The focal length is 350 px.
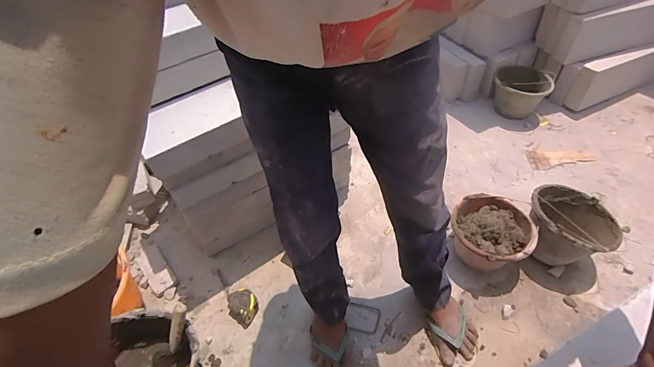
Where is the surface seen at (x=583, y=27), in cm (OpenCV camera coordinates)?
(107.8, -65.6, 145.9)

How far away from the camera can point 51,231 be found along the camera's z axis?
0.112 m

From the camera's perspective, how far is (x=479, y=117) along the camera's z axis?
1592 millimetres

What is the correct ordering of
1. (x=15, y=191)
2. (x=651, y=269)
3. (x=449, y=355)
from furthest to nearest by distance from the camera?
(x=651, y=269) > (x=449, y=355) > (x=15, y=191)

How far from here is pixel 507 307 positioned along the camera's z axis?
1.011m

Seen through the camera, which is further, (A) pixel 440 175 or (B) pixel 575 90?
(B) pixel 575 90

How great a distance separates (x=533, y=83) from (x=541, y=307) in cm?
99.2

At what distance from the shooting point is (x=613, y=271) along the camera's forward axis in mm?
1072

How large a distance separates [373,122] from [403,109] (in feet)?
0.185

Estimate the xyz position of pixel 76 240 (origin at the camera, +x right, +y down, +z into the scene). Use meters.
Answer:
(-0.085, 0.020, 0.118)

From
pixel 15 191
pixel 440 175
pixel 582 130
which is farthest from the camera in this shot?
pixel 582 130

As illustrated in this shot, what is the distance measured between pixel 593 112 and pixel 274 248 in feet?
5.074

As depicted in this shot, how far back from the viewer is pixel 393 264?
111.7 cm

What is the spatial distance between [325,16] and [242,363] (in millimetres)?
957

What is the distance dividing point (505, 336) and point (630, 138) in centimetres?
110.4

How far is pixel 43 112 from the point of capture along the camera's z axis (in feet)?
0.347

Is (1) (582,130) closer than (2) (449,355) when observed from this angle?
No

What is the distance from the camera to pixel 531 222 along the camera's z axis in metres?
1.041

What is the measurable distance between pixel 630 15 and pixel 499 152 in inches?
33.07

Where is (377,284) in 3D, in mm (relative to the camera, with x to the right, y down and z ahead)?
(159, 316, 1085)

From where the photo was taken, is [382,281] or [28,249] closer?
[28,249]

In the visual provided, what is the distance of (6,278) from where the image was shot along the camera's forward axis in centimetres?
10.4

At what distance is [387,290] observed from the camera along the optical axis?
1.069m
